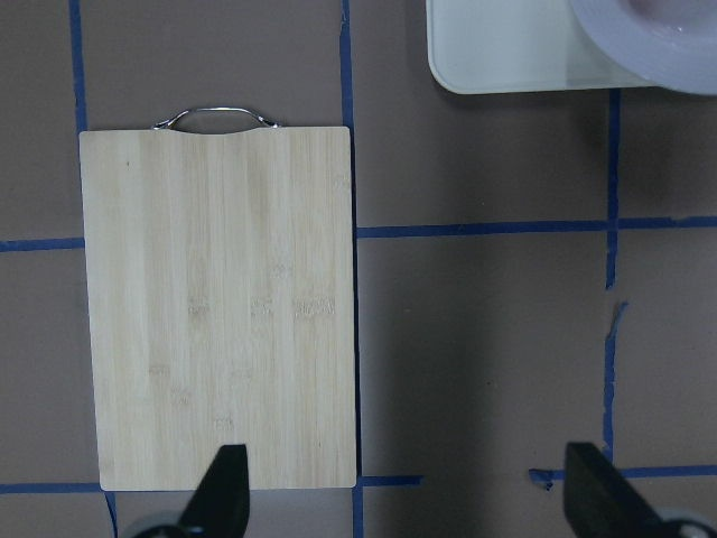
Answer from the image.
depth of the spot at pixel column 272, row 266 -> 0.472 m
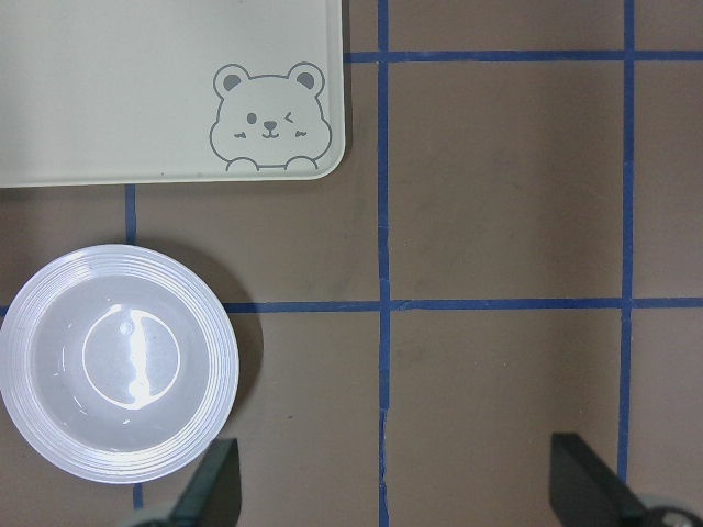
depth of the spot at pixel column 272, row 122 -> 0.488 m
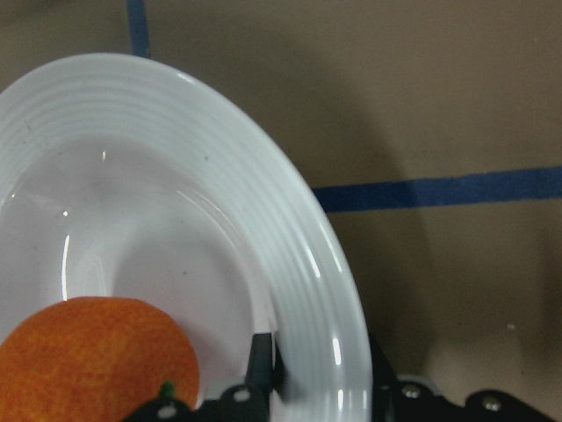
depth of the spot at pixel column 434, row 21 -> 0.133 m
